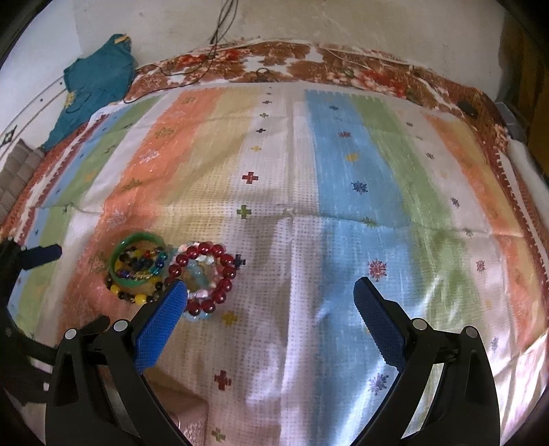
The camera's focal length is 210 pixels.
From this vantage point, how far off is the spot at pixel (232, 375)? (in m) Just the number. 0.142
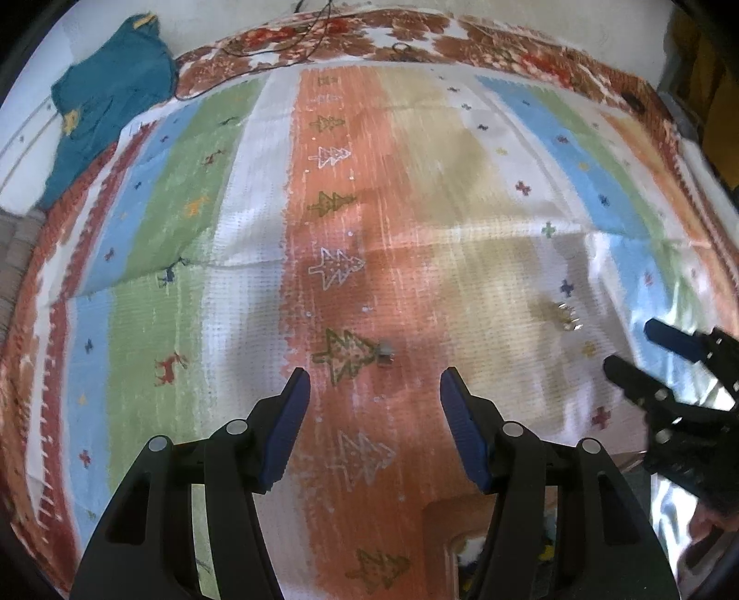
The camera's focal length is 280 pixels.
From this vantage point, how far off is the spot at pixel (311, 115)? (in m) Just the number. 0.287
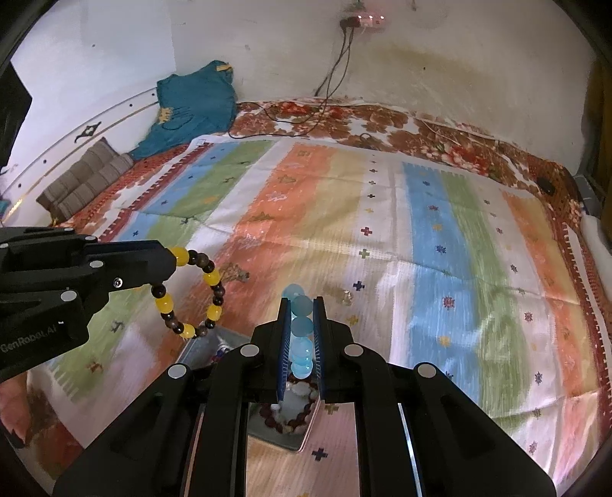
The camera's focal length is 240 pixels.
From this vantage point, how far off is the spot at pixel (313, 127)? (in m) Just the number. 0.734
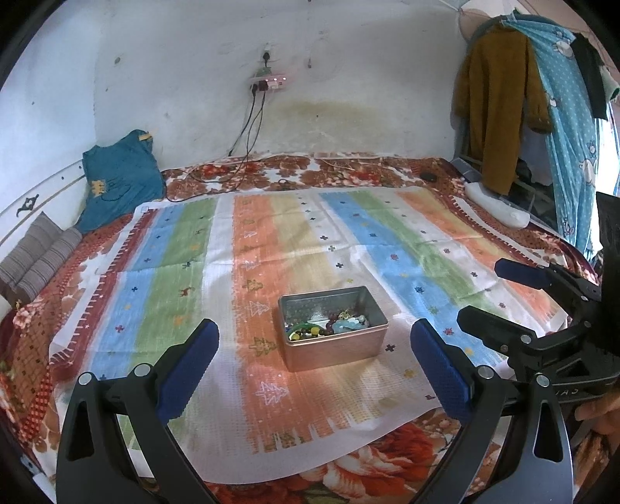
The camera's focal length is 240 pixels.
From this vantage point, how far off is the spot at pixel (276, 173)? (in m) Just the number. 0.992
